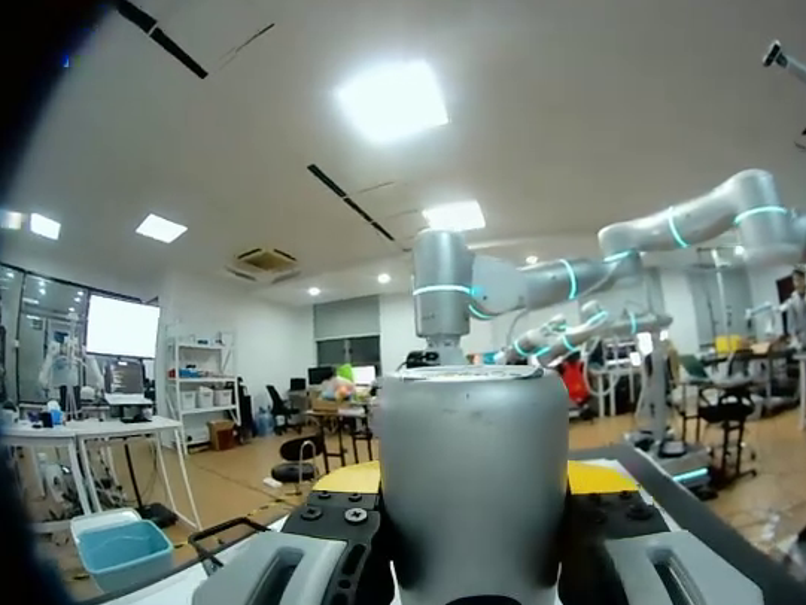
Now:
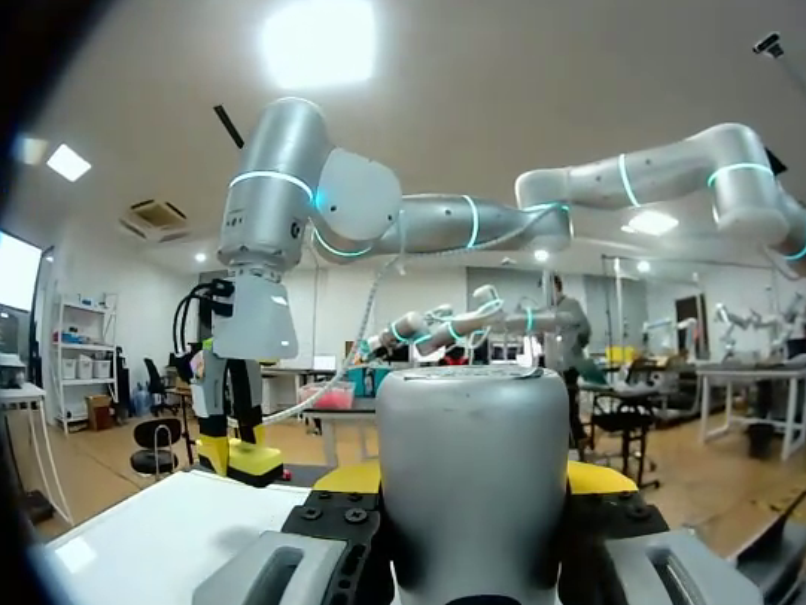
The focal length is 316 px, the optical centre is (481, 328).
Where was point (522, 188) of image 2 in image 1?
[603, 241]
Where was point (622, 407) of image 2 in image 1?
[725, 398]
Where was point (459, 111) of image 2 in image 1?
[538, 135]
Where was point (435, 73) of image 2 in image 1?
[508, 107]
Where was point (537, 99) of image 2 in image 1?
[605, 112]
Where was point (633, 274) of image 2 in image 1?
[731, 261]
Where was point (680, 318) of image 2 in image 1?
[782, 299]
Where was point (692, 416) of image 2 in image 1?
[794, 403]
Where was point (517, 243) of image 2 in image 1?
[606, 287]
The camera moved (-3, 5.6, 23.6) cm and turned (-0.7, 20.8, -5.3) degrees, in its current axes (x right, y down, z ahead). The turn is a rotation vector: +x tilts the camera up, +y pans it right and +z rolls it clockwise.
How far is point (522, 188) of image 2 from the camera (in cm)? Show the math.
Same point in image 1: (603, 241)
Lens distortion: too large to triangulate
Depth by eye ≈ 53.8 cm
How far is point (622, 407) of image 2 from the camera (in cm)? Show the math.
Same point in image 1: (725, 398)
Lens distortion: too large to triangulate
Depth by eye ≈ 218.5 cm
